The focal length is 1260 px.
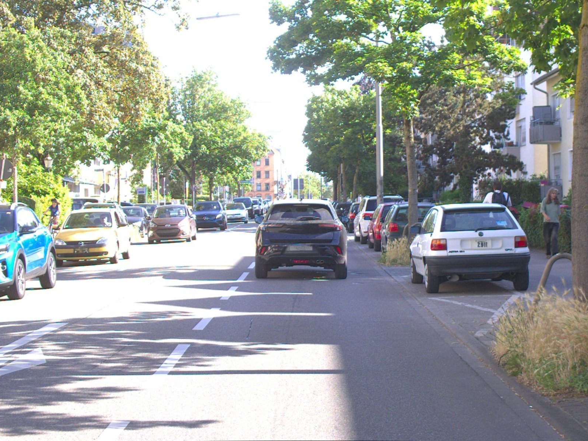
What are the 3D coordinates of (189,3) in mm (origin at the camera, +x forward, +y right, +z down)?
(44997, -3733, -7711)

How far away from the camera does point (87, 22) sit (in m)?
42.5

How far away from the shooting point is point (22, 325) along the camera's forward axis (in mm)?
15112

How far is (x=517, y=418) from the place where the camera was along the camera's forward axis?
895 centimetres

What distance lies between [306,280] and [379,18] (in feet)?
25.0

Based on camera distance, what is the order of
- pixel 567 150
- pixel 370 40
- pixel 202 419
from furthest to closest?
pixel 567 150 → pixel 370 40 → pixel 202 419

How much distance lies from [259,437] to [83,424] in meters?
1.23

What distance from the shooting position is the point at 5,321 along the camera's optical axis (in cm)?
1583

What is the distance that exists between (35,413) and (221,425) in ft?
4.44

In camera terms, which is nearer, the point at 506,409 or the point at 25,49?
the point at 506,409

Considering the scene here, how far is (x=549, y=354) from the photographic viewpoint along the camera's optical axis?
10.5 m

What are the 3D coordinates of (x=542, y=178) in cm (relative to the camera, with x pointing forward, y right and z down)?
(6901, 1362, -229)

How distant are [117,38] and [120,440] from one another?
126ft

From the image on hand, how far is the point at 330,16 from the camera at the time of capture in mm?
27217

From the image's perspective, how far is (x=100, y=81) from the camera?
42119 mm

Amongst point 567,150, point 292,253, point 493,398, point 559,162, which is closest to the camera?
point 493,398

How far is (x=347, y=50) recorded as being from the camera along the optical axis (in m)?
28.6

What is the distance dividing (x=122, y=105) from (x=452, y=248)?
32814 mm

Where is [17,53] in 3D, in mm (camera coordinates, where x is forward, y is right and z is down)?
(34796, -7640, -4572)

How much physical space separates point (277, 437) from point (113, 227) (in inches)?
971

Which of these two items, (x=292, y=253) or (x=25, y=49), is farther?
(x=25, y=49)

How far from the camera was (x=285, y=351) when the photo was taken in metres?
12.6

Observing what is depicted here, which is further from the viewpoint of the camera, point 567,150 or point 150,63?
point 567,150
